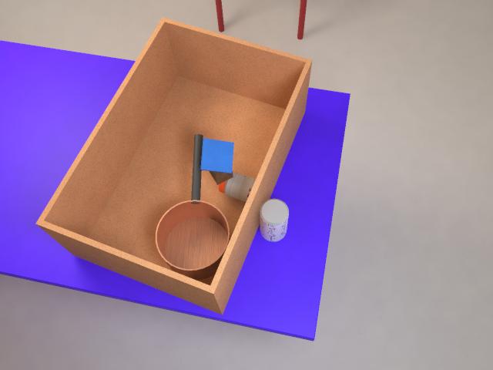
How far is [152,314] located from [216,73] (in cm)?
91.8

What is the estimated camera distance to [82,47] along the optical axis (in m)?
2.293

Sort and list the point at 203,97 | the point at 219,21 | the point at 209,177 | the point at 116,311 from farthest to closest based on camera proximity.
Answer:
1. the point at 219,21
2. the point at 116,311
3. the point at 203,97
4. the point at 209,177

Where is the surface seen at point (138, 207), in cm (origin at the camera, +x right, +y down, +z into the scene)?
(-27.8, 5.8, 123.2)

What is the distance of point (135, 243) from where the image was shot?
46.85 inches

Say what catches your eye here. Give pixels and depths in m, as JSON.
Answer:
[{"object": "pot", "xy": [193, 230], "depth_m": 1.196}, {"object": "tile", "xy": [217, 156], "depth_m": 1.140}]

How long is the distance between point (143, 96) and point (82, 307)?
0.918 metres

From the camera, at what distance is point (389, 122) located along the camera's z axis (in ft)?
6.760

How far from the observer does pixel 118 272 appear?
114.9 cm

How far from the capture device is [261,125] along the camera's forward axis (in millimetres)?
1328

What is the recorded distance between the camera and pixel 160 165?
4.210ft

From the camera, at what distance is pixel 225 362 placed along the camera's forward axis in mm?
1662

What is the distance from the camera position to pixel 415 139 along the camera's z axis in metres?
2.019

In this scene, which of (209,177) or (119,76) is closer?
(209,177)

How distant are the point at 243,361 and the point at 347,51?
4.741ft

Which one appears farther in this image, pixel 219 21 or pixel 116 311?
pixel 219 21

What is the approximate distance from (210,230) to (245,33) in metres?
1.391

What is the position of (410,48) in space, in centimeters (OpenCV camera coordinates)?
(76.1, -63.2, 222.8)
